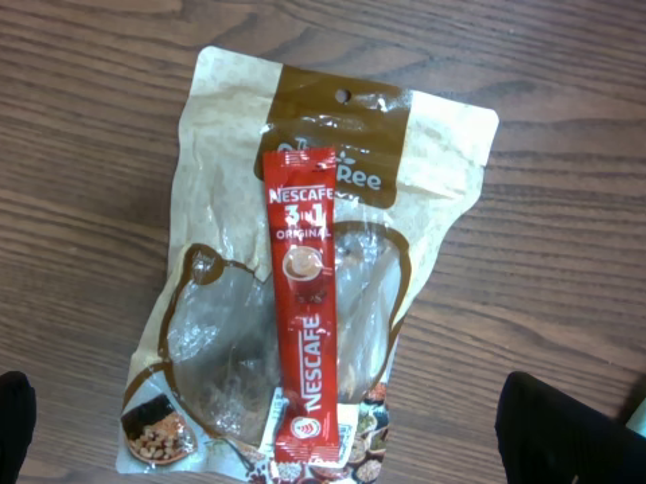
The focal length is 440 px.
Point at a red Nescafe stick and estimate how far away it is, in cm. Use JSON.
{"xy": [298, 170], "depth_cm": 20.1}
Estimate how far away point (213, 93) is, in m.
0.222
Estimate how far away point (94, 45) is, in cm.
22.8
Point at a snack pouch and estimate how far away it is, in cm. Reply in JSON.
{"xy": [408, 139], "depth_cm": 21.7}
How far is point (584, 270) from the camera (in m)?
0.236
